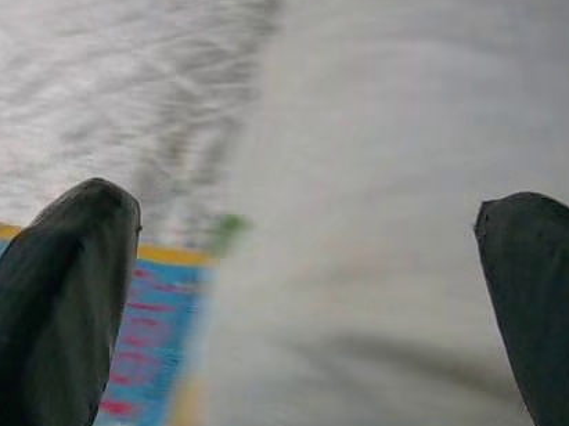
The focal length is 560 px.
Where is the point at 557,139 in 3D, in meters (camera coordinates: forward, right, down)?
(0.229, 0.109, -0.030)

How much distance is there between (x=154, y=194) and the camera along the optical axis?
0.45 m

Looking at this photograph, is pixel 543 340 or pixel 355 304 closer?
pixel 543 340

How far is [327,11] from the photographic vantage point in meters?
0.41

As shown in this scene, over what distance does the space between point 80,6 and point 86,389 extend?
84.8 centimetres

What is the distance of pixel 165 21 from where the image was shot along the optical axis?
29.97 inches

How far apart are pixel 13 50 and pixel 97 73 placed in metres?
0.14

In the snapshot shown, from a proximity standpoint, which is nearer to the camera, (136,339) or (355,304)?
(355,304)

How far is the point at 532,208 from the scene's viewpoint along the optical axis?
91mm

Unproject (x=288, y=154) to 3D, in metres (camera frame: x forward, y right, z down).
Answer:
(0.291, 0.002, -0.031)

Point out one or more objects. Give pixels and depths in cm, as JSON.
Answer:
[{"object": "pillow", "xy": [404, 206], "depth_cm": 22.6}]

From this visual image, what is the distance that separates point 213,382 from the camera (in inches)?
9.26

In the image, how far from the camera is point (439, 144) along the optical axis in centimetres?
24.2

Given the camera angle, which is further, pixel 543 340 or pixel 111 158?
pixel 111 158

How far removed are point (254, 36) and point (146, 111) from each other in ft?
0.73

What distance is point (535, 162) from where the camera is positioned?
0.22 m

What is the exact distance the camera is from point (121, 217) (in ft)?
0.30
